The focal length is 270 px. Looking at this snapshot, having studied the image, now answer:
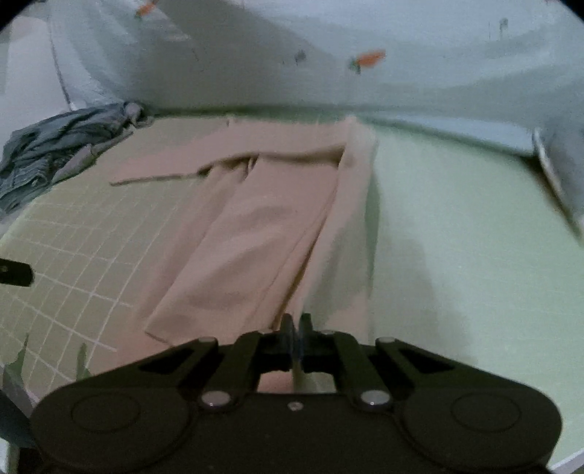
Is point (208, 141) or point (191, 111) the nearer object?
point (208, 141)

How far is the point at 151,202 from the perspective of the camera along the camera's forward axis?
12.74 inches

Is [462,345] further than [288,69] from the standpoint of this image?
No

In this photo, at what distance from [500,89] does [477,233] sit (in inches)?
13.92

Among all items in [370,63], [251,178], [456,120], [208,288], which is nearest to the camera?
[208,288]

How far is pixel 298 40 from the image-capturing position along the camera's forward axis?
364 millimetres

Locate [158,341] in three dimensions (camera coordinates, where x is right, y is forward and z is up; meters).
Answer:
(-0.099, 0.170, -0.064)

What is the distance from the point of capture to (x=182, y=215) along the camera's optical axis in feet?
0.995

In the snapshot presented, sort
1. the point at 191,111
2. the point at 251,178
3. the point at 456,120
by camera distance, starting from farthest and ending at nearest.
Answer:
the point at 191,111, the point at 456,120, the point at 251,178

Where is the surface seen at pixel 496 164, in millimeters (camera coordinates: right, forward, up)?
(439, 450, 195)

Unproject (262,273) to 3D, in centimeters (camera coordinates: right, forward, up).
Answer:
(-2.9, 23.5, -1.8)

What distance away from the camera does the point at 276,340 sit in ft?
0.322

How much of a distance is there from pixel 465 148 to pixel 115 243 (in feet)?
2.173

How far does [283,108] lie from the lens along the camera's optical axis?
52.3cm

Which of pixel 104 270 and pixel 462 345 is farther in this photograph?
pixel 104 270

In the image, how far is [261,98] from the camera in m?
0.507

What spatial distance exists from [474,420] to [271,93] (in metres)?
0.586

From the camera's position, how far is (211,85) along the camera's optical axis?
0.490 m

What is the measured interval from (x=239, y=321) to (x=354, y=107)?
483mm

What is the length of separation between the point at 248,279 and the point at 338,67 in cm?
41.6

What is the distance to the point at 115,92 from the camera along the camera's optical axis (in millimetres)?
534

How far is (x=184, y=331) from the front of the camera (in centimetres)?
18.0

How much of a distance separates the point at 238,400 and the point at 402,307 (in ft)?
0.665
